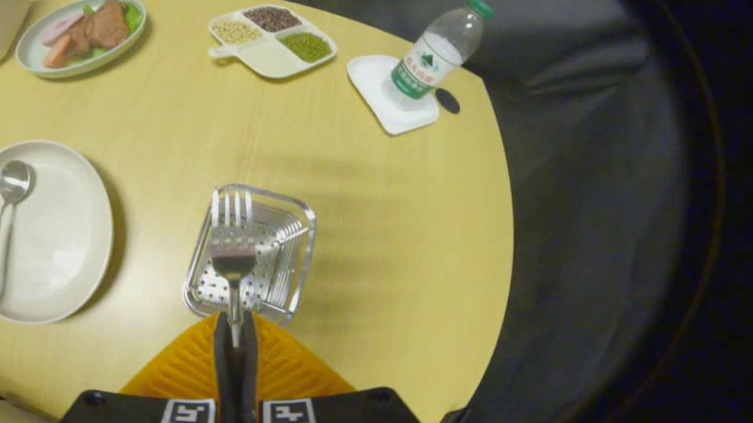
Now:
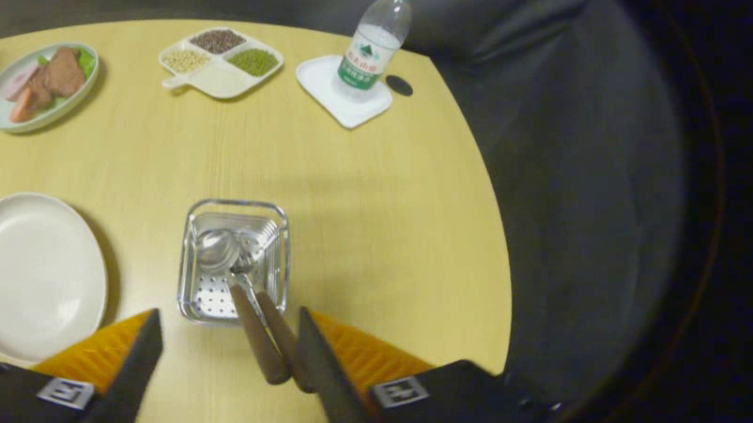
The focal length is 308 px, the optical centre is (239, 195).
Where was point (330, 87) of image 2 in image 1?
[379, 88]
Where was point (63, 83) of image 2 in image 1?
[105, 34]
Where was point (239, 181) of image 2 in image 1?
[268, 165]
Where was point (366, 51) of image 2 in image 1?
[427, 60]
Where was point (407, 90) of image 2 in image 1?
[455, 108]
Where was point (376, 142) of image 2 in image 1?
[412, 151]
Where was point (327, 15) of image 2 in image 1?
[390, 15]
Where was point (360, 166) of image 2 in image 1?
[391, 173]
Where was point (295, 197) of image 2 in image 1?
[322, 193]
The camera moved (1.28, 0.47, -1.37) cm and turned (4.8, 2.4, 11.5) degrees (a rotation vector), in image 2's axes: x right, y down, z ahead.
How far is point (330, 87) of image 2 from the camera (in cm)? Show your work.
In image 1: (379, 88)
Lens distortion: too large to triangulate
Depth by eye: about 42.9 cm
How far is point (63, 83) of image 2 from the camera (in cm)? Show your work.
In image 1: (105, 34)
Lens distortion: too large to triangulate
Depth by eye: about 37.7 cm
